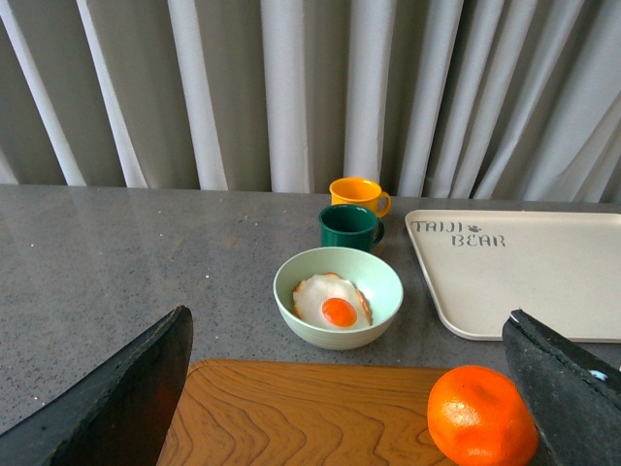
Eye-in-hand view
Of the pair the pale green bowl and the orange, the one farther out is the pale green bowl.
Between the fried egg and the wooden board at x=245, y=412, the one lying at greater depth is the fried egg.
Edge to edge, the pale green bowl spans 125 mm.
